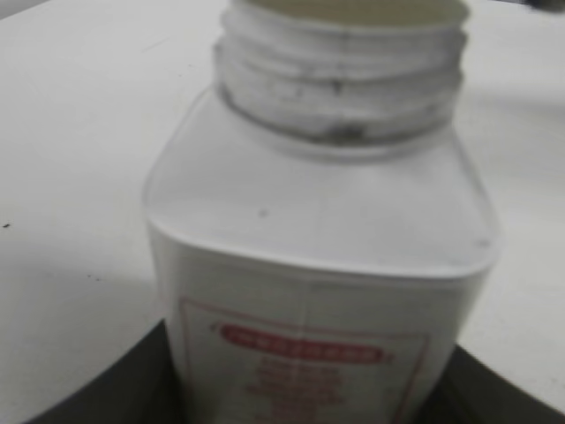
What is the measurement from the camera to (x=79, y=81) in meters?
0.319

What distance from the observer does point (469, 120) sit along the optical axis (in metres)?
0.308

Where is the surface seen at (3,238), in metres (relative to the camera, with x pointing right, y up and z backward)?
(-0.121, -0.018, -0.190)

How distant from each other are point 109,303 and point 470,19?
0.513m

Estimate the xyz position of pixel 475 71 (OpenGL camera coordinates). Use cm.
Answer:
(16.9, 11.0, -38.3)

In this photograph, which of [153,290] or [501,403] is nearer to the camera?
[501,403]

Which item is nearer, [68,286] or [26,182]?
[68,286]

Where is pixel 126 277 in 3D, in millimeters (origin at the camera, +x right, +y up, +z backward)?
(-63, -32, -177)

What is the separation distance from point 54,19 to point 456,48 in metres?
0.386

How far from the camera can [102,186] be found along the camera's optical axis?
22.2 centimetres

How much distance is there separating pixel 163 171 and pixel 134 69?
0.504ft

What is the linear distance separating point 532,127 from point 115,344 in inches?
11.65

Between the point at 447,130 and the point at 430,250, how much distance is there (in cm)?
13.2

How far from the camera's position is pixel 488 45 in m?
0.445

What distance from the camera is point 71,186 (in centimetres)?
22.1

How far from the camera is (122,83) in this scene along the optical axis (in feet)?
1.052

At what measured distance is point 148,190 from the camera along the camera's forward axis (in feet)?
0.717

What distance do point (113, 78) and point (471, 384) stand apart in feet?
1.055

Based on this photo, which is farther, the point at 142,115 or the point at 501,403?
the point at 142,115

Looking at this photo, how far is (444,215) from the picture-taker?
0.213 m

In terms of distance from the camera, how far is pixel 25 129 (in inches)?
10.29

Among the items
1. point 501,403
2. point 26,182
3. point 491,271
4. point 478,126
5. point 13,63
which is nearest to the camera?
point 501,403

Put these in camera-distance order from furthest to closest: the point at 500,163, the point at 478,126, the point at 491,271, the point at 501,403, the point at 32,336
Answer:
the point at 478,126
the point at 500,163
the point at 491,271
the point at 32,336
the point at 501,403
